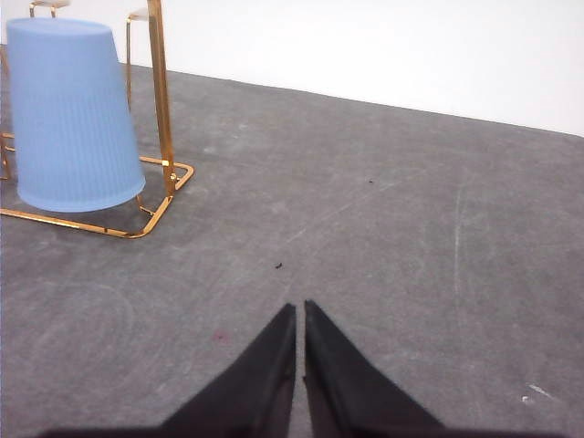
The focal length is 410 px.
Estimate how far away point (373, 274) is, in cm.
32.1
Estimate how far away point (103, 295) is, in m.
0.270
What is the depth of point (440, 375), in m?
0.249
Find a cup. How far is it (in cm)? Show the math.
Location: (74, 118)
Opposite edges: (66, 19), (83, 212)
Size in the image = sqrt((83 - 66)^2 + (212 - 19)^2) = 194 px
Physical size ≈ 11.7 cm
Distance = focal length * physical size / size in the image = 410 * 11.7 / 194 = 24.7 cm
